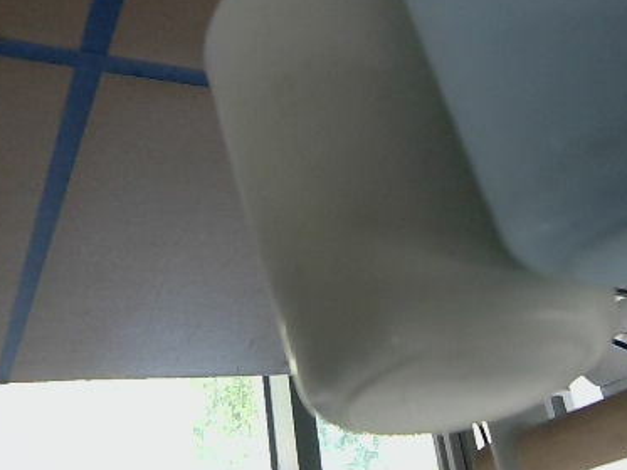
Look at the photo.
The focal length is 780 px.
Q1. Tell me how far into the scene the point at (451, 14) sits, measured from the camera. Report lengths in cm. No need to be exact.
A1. 9

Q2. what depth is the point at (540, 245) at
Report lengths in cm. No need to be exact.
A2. 9

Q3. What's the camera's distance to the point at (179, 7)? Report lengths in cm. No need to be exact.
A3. 27

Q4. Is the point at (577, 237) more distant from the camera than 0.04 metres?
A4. yep

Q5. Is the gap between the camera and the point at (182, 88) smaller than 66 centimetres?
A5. yep

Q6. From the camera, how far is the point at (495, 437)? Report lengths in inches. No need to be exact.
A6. 8

